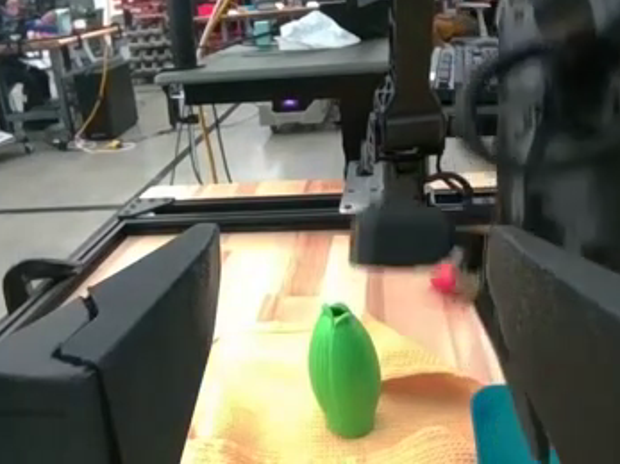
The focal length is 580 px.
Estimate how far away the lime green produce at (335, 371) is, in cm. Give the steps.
Physical span ≈ 4.9 cm
Edges: (309, 376), (379, 364)
Span in the image = √((379 - 309)² + (376 - 364)²) = 71 px
Distance from the camera = focal length · physical span / span in the image = 580 · 4.9 / 71 = 40.0 cm
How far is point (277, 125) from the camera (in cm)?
433.9
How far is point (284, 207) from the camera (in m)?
0.77
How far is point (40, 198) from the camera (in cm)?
364.5
